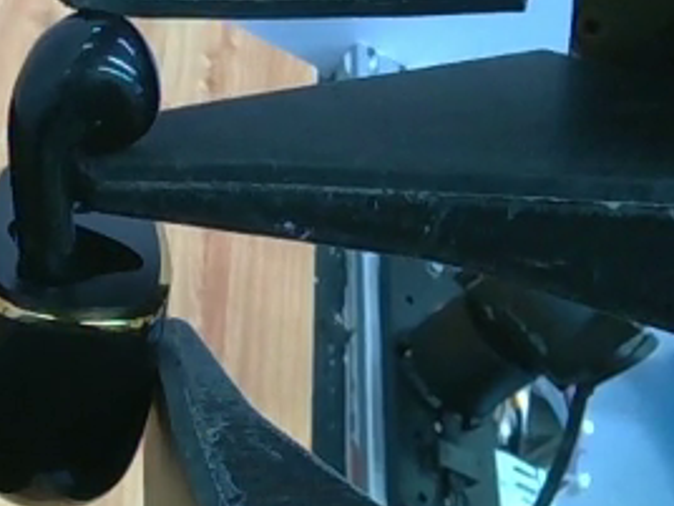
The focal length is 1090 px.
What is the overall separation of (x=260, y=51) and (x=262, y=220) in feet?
2.276

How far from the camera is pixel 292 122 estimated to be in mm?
126

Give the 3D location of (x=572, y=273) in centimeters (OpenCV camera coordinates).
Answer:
(2.2, 0.2, 11.3)

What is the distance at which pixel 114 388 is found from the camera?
11.7 cm

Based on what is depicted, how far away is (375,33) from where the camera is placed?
82.7 centimetres

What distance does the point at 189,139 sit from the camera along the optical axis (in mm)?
118

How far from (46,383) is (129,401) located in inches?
0.41

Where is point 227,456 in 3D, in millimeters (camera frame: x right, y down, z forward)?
(-10, 18, 99)

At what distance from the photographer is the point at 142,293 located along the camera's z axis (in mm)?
116

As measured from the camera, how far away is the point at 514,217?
111 mm

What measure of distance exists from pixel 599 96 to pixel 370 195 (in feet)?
0.133

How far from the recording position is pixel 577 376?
59.6cm

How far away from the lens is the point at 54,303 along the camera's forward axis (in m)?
0.109

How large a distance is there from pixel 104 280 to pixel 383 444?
1.703 ft

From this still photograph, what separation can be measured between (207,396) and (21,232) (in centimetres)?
2.6

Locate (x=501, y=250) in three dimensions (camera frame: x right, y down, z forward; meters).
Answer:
(0.015, 0.000, 0.113)

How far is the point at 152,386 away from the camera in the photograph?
12.3 centimetres
